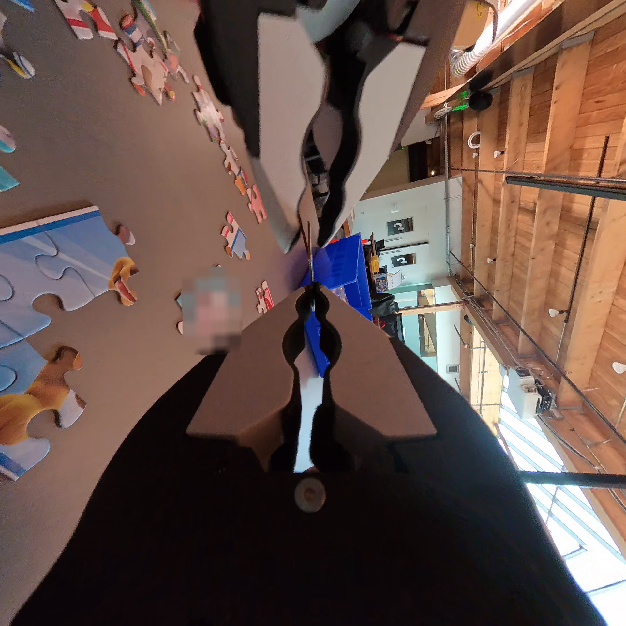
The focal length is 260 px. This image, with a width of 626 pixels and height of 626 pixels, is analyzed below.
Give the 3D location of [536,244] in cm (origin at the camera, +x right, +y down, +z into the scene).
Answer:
(350.5, -108.0, 411.3)

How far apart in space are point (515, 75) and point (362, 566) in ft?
21.17

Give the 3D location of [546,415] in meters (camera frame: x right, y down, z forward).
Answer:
(3.413, 1.496, 3.832)

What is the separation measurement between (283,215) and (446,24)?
0.10 metres

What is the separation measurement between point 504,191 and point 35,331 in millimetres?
6499

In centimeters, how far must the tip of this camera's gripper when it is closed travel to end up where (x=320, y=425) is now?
32.7

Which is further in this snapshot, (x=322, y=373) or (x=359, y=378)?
(x=322, y=373)

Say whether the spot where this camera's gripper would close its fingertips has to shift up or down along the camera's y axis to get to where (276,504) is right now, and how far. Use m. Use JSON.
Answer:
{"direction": "down", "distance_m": 0.050}

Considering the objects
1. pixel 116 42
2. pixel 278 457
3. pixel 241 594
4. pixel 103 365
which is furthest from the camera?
pixel 278 457

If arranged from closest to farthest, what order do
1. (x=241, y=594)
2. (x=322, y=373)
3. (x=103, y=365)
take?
1. (x=241, y=594)
2. (x=103, y=365)
3. (x=322, y=373)

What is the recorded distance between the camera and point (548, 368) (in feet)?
13.73

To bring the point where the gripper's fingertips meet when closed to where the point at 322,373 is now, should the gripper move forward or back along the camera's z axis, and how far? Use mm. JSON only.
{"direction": "forward", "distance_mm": 355}

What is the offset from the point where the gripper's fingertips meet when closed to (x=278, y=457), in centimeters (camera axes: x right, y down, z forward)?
(-3.8, 17.3, 13.4)

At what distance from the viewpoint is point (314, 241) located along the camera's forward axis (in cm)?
60.0

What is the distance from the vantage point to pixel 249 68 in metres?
0.09

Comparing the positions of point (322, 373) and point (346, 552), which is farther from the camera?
point (322, 373)

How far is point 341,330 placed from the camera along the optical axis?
99 mm

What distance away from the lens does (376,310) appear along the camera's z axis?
4130mm

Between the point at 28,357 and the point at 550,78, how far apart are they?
6.04m

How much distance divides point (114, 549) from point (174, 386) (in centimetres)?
3.8

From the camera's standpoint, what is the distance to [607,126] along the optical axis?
9.642 ft

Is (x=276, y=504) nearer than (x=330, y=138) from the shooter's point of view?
Yes

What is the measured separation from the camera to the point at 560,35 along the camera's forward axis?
8.709 ft

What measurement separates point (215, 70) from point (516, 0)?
4974 millimetres

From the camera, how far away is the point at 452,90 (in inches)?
173.98

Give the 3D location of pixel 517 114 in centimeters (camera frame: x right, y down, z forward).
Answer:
(339.3, -328.5, 434.9)

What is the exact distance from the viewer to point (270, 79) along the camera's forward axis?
0.300 ft
